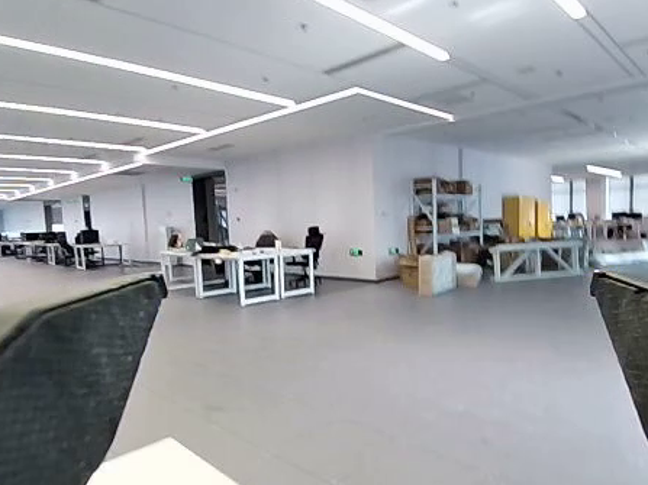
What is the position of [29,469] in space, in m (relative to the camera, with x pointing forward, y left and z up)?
(0.064, 0.040, -0.031)

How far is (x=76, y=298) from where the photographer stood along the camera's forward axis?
0.247 feet

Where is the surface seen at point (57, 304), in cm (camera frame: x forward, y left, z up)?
(7.2, 4.0, -1.0)

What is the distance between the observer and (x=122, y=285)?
0.088m

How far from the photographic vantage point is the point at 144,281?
96 millimetres

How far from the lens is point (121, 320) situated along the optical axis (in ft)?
0.283

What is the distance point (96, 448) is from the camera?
78 mm

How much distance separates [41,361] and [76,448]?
0.056 ft

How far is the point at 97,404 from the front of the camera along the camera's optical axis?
0.079 metres

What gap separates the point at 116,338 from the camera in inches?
3.34

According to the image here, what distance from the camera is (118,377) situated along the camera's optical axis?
85 millimetres

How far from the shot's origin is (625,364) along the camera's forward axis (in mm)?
81

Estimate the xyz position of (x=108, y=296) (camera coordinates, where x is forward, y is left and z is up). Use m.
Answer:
(0.083, 0.038, -0.010)
